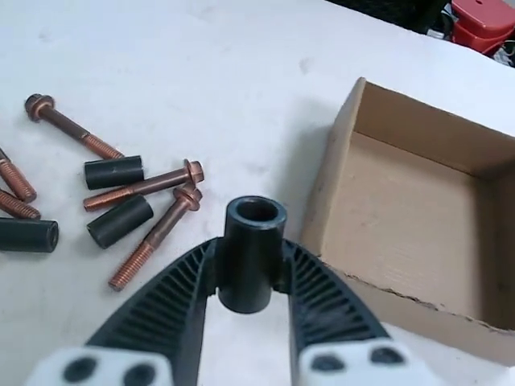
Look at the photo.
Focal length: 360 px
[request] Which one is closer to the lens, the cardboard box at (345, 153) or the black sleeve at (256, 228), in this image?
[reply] The black sleeve
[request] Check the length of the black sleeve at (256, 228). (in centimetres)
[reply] 4.2 centimetres
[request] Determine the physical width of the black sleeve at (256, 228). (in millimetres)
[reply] 23 millimetres
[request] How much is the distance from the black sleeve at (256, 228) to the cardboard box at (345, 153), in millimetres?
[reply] 121 millimetres
